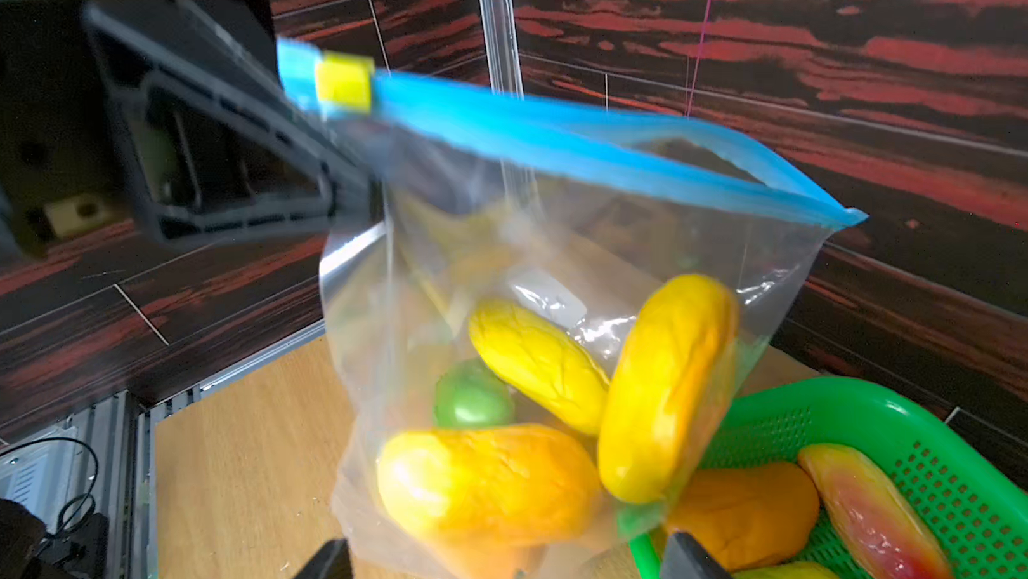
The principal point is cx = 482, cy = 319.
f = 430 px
Give three numbers, x, y, z, in inches: the position of the yellow slider relative to the camera, with axes x right, y down, z forward. Answer: -1.6, -2.3, 4.5
